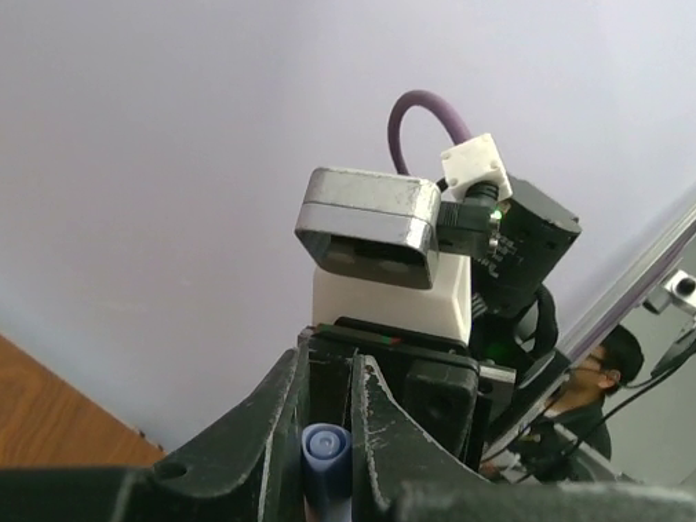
### Along the viewing direction, how far away is pixel (102, 203)?
a: 124.2 cm b: 66.2 cm
b

### Let me check the distance from pixel (64, 389) to pixel (531, 287).
a: 116.9 cm b: 56.2 cm
b

### Is pixel (174, 322) less than 170 cm away from where the picture was taken?
a: No b: Yes
b

### What distance separates pixel (195, 457) from the camera?
a: 4.0 cm b: 15.2 cm c: 29.7 cm d: 7.8 cm
d

### What's the range from the camera to pixel (531, 287)?
a: 24.2 cm b: 16.4 cm
a

